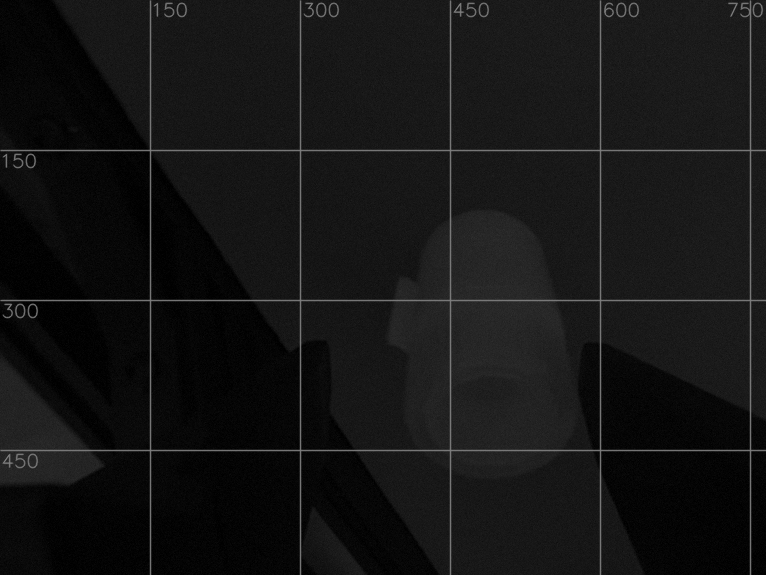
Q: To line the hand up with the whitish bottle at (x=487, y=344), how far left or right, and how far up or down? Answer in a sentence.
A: It needs 0.5 cm to the right and 0.7 cm up.
